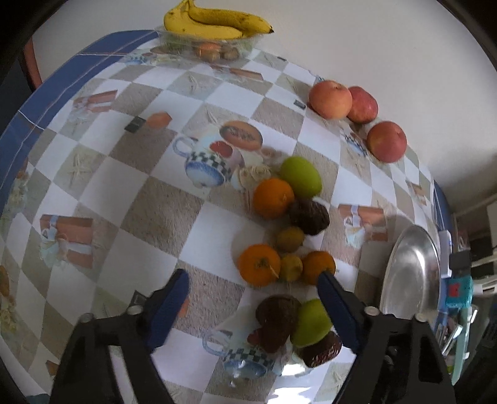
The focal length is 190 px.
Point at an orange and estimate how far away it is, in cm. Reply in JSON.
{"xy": [273, 195], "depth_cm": 16.6}
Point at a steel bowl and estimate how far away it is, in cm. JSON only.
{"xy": [401, 300], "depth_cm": 21.4}
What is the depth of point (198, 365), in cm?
13.2
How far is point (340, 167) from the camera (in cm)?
23.2
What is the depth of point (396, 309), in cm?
20.7
